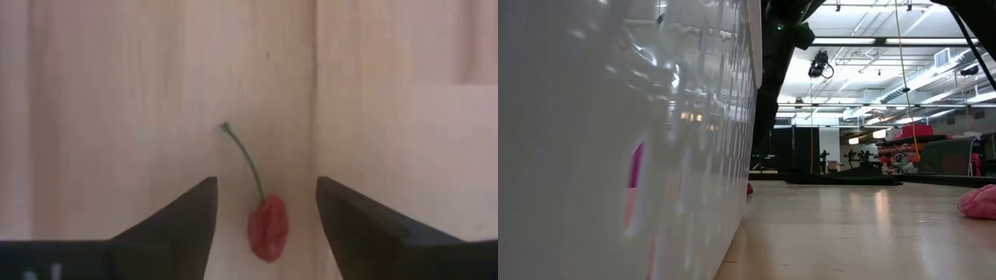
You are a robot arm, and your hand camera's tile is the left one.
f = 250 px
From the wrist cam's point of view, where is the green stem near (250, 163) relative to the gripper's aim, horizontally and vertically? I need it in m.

Left by 0.008 metres and up by 0.003 metres

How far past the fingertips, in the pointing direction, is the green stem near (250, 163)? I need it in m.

0.015 metres

